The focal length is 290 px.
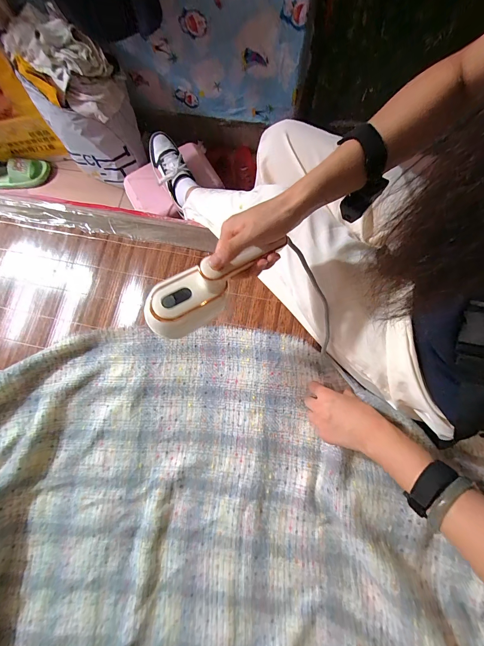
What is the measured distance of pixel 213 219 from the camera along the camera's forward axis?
636 mm

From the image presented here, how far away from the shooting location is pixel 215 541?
509 millimetres

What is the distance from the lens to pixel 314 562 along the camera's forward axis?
484mm

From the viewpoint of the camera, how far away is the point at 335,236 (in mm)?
480

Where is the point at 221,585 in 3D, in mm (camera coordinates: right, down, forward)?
(-34, 425, 492)

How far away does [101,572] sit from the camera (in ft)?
1.647

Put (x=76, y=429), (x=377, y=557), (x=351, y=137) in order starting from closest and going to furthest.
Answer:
(x=351, y=137) → (x=377, y=557) → (x=76, y=429)

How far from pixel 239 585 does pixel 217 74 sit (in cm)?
120.1

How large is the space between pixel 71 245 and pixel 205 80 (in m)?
0.671

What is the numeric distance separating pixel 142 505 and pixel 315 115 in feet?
3.597

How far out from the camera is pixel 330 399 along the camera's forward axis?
0.456 m

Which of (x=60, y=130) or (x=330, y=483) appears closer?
(x=330, y=483)

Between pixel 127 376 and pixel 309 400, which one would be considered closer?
pixel 309 400

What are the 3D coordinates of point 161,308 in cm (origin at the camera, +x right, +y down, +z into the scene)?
(-9.6, -1.9, 35.0)

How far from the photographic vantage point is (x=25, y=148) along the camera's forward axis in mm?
1090

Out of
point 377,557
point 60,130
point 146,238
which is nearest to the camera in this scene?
point 377,557

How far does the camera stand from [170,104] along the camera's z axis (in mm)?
990

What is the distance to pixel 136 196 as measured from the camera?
94.1 cm

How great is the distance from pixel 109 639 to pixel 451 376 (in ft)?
2.133

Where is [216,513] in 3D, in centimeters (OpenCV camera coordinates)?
(-4.3, 32.6, 51.5)

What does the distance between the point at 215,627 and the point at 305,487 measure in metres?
0.249

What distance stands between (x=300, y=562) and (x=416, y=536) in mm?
187
